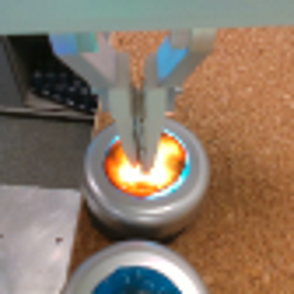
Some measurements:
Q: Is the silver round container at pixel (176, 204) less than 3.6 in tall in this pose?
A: Yes
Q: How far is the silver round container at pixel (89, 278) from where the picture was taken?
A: 6.0 in
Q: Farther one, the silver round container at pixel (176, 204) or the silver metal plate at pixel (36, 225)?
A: The silver metal plate
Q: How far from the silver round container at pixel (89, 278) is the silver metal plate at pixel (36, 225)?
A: 20.7 in
